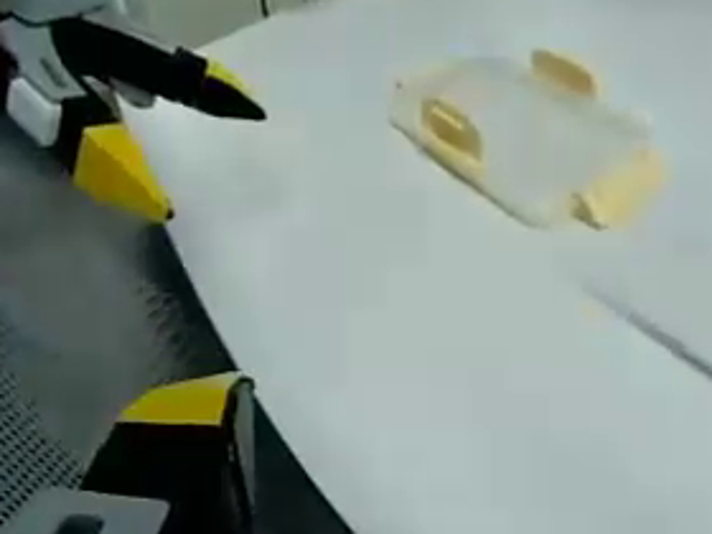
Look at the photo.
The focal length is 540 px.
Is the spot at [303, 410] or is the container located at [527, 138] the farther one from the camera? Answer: The container located at [527, 138]
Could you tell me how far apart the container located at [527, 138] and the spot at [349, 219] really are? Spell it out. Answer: Five inches
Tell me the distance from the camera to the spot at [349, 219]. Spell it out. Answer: Twelve inches
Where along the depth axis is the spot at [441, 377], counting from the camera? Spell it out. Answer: Nine inches
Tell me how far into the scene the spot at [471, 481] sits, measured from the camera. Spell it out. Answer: Eight inches
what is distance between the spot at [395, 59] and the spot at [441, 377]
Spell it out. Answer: Twelve inches
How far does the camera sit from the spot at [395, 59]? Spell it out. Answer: Eighteen inches
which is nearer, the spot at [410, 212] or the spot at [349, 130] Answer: The spot at [410, 212]
